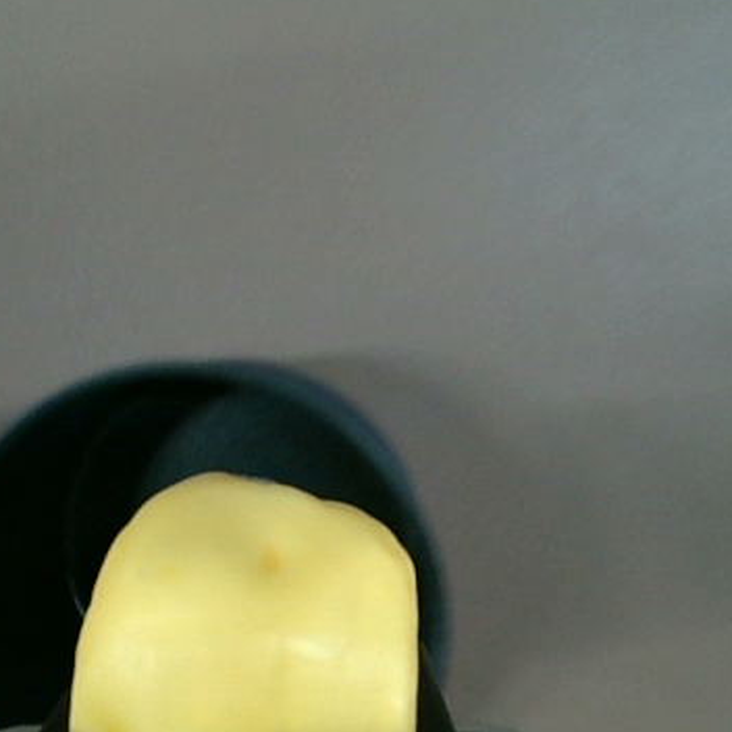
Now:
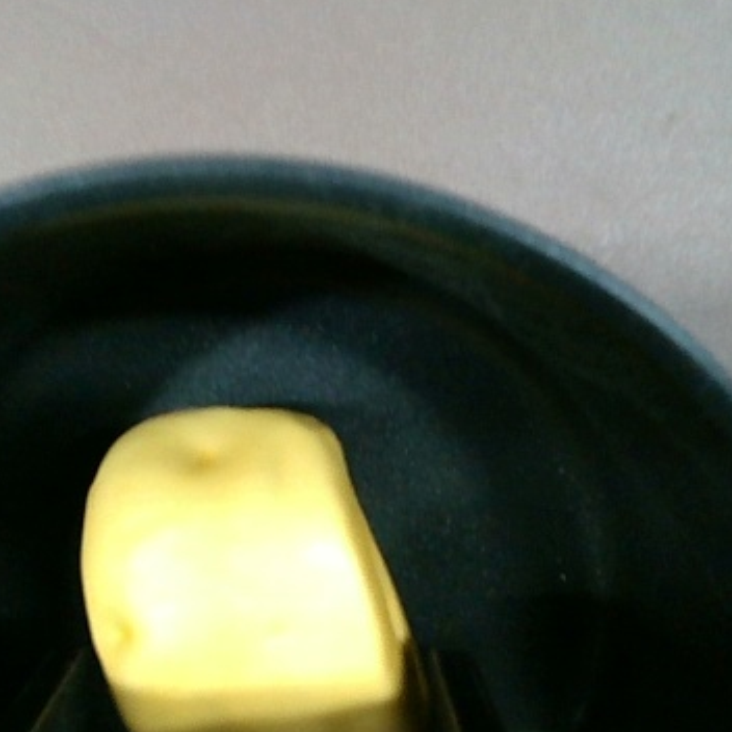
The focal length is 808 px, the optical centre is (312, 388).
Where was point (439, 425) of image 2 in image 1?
[316, 445]
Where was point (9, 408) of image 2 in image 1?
[91, 441]
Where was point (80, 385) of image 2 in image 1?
[127, 428]
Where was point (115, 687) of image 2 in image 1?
moved
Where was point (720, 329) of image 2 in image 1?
[470, 389]
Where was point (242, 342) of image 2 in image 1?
[211, 403]
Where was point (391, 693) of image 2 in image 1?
moved
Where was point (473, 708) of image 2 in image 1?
on the gripper
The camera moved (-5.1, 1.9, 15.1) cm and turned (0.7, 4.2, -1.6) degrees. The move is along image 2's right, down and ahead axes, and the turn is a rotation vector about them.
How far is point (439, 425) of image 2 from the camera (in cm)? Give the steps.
In image 1: (316, 445)
Lens distortion: small
With the camera's turn undone = (316, 445) rotated by (-0.7, -4.2, 1.6) degrees = (255, 454)
Shift in x = 255 − 439 = -184 px
Pixels from centre = 255 − 312 = -57 px
Depth = (focal length × move right − pixels from centre × move ahead) ÷ shift = (808 × (-5.1) − (-57) × 15.1) ÷ (-184) = (-4120.8 − (-860.7)) ÷ (-184) = -3260.1 ÷ (-184) = 17.7 cm
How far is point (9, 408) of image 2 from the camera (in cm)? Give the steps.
In image 1: (91, 441)
Lens distortion: small
With the camera's turn undone = (91, 441) rotated by (-0.7, -4.2, 1.6) degrees = (24, 445)
Shift in y = 445 − 408 = 37 px
Pixels from centre = 445 − 388 = 57 px
Depth = (focal length × move down − pixels from centre × move ahead) ÷ shift = (808 × 1.9 − 57 × 15.1) ÷ 37 = (1535.2 − 860.7) ÷ 37 = 674.5 ÷ 37 = 18.2 cm
